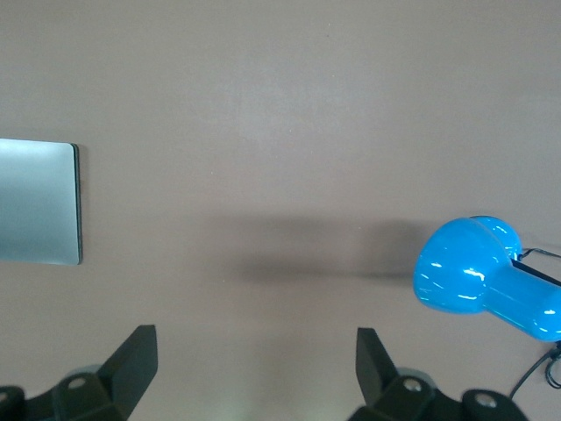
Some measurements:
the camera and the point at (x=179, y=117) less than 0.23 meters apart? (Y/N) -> N
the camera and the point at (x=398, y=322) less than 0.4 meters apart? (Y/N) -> N
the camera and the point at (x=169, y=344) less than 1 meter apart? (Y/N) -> Y
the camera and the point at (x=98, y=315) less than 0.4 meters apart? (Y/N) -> N
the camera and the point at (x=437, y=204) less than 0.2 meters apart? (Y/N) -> N
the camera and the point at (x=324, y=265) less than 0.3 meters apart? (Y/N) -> N
